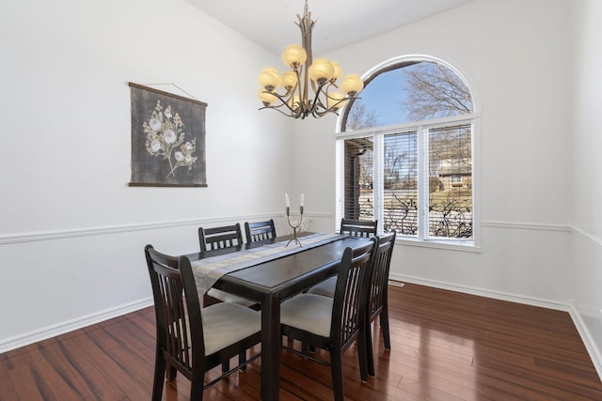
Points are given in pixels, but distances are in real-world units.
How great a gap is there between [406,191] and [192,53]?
10.4 feet

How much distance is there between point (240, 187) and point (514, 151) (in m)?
3.28

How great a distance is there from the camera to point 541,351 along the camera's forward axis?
2139mm

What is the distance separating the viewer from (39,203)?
231 cm

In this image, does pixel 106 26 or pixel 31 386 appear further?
pixel 106 26

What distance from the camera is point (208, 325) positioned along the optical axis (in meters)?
1.55

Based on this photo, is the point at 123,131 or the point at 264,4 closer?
the point at 123,131

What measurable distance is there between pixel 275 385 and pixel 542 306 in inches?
120

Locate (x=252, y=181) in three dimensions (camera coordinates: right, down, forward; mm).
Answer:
(-708, -275, 4184)

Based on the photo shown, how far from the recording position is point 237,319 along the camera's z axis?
5.33 ft

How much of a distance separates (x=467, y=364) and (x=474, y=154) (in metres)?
2.28

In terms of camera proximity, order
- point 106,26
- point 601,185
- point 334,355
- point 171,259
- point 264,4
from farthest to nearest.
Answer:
point 264,4 → point 106,26 → point 601,185 → point 334,355 → point 171,259

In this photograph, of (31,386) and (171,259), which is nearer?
(171,259)

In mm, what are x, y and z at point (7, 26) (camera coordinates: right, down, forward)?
(-2217, -1312, 2158)

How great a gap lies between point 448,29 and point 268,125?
8.65ft

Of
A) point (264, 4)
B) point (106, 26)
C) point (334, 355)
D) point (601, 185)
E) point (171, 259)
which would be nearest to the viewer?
point (171, 259)

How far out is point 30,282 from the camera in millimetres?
2275

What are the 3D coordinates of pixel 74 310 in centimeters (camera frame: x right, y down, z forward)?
(-197, 96, 249)

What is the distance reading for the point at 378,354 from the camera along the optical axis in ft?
6.98

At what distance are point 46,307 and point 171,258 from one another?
192 centimetres

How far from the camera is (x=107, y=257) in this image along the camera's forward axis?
8.91ft

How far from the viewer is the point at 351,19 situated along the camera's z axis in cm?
362

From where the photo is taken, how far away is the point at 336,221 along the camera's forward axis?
4.39 meters
